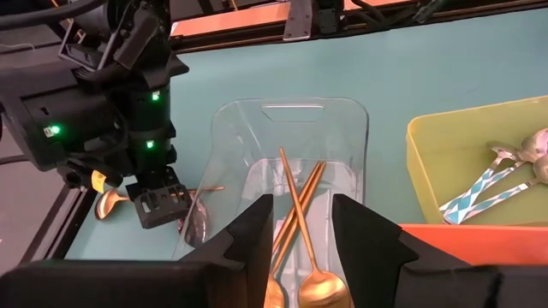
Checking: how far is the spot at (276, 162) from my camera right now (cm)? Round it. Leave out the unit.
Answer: 39
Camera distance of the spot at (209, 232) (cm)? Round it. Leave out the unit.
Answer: 35
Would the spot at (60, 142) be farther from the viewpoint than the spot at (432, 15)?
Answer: No
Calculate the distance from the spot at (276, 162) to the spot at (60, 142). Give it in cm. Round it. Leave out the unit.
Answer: 25
